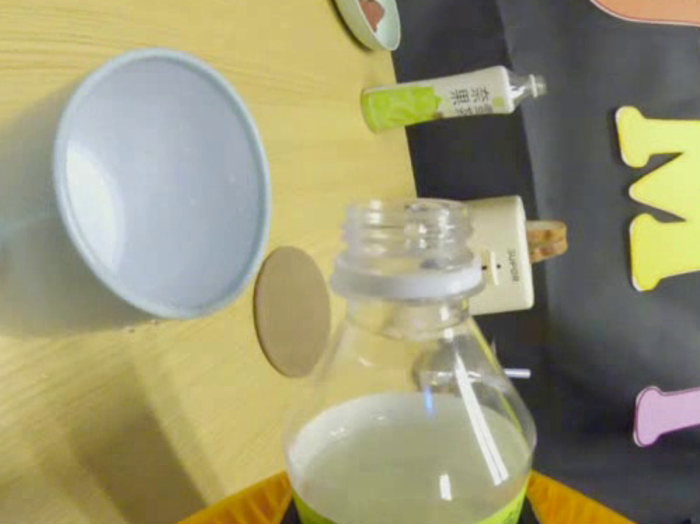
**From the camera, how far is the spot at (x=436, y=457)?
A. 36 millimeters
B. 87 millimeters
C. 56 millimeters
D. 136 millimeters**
B

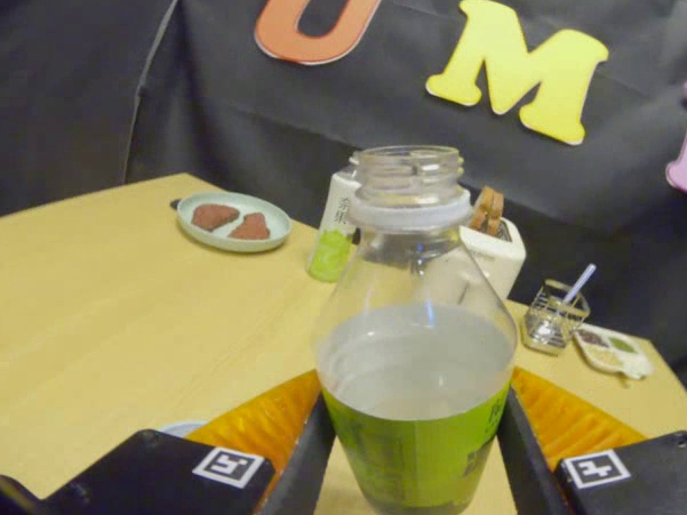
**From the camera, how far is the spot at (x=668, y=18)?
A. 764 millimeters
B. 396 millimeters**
B

